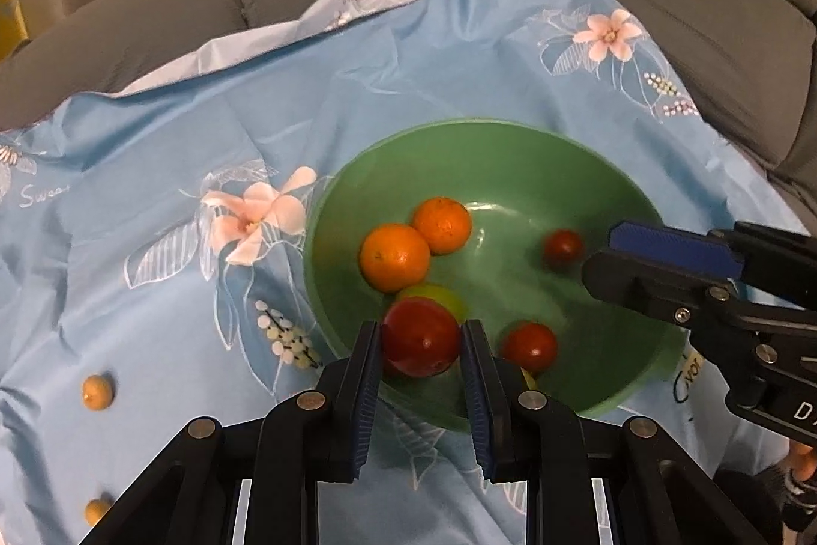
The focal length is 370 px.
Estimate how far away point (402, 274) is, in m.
0.228
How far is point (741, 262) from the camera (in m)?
0.105
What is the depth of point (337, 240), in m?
0.213
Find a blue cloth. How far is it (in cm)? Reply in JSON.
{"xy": [186, 160], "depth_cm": 33.3}
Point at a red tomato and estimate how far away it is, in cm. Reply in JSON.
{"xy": [421, 342], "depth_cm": 11.0}
